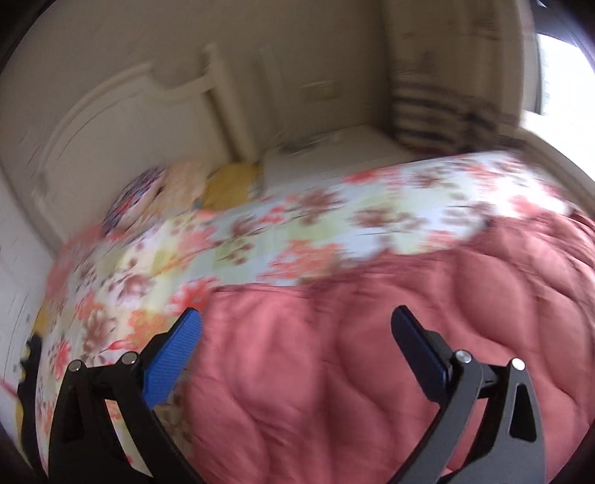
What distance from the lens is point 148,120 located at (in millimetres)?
737

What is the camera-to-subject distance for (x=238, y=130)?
858mm

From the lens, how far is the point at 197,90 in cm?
71.2

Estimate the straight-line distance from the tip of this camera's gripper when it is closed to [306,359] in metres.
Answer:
0.069

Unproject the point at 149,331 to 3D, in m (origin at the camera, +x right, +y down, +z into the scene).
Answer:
(-0.188, 0.110, 0.235)

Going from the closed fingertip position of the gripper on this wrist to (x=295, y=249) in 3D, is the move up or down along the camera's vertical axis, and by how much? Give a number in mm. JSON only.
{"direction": "up", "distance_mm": 29}

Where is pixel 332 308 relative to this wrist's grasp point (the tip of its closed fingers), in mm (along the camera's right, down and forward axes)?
(32, 21, 66)

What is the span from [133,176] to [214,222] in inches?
34.33

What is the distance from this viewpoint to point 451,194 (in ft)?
0.966

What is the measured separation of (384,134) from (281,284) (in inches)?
35.43

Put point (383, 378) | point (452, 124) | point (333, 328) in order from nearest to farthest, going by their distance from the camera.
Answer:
point (383, 378) → point (333, 328) → point (452, 124)

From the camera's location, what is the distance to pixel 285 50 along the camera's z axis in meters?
0.687

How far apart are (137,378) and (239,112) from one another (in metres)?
0.984

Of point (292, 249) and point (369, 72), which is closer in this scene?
point (292, 249)

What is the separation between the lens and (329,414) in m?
0.136

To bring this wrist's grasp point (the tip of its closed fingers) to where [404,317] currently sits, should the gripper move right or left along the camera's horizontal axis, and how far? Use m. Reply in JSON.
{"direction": "right", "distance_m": 0.051}

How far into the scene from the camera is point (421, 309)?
0.513ft

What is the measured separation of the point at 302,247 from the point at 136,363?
248 mm

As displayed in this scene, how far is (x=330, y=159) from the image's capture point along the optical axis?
0.762 metres

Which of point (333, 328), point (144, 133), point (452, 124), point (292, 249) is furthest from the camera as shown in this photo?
point (144, 133)

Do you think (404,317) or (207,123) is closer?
(404,317)

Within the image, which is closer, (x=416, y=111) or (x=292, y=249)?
(x=292, y=249)

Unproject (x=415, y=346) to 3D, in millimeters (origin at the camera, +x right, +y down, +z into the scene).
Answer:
(51, 43, 81)

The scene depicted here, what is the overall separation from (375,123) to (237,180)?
70.2 centimetres

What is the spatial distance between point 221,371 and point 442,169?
0.450 metres

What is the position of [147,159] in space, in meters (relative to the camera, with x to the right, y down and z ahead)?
(-0.697, -0.399, 0.853)

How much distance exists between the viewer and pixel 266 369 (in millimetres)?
158
